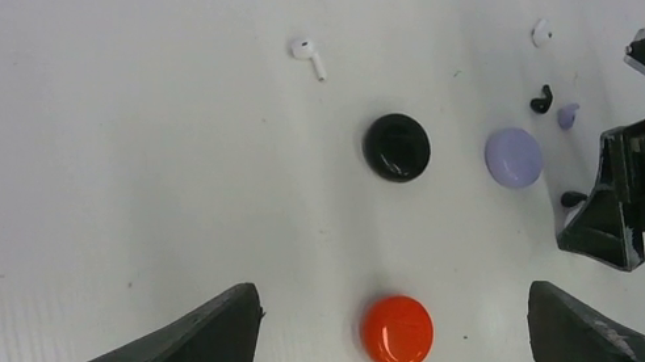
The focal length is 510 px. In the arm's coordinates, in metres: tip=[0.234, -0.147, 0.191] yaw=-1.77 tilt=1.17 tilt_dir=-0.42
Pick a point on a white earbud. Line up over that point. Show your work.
White earbud: at (305, 50)
Spot straight below the gripper: (256, 323)
Gap right in the picture: about 0.020 m
Gap up in the picture: about 0.182 m
Picture right, in the arm's axes = (cos(yaw), sin(yaw)) = (cos(-1.77), sin(-1.77)) = (-0.198, -0.980)
Picture up, in the arm's axes = (-sin(yaw), cos(yaw)) = (0.980, -0.198)
Move = gap right * picture right + gap up * picture up = 0.020 * (-0.198, -0.980) + 0.182 * (0.980, -0.198) = (0.174, -0.056) m
Goal = tip + move = (0.234, -0.147) + (0.174, -0.056) = (0.408, -0.203) m
Distance to move = sqrt(0.174^2 + (-0.056)^2) = 0.183 m
Already lined up (within 0.02 m)? 0.183 >= 0.02, so no
